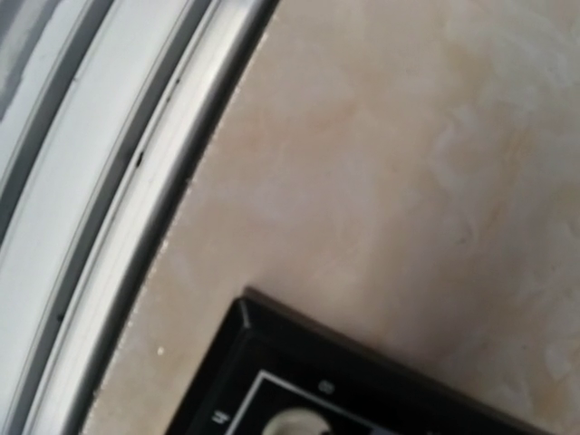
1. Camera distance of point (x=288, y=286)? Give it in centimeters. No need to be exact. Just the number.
13
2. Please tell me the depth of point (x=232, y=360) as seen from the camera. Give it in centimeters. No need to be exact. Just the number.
11
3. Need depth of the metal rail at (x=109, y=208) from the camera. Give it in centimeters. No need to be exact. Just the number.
13
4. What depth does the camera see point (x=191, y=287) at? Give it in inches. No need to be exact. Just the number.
5
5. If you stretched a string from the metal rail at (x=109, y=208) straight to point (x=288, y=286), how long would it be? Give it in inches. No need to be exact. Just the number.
2
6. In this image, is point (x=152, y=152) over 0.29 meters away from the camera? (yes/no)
no
